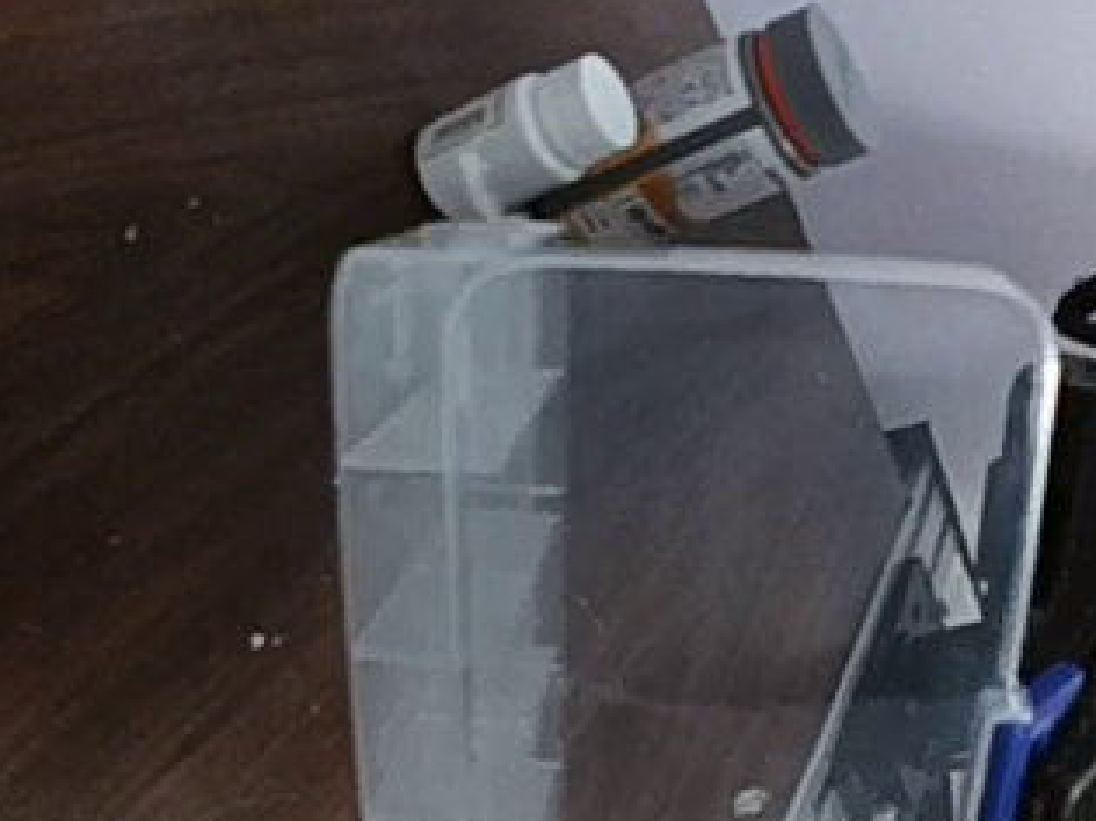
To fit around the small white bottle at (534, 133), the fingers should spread 32 millimeters.
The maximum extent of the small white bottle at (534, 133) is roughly 64 millimeters.
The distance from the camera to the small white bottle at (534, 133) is 310 millimeters.
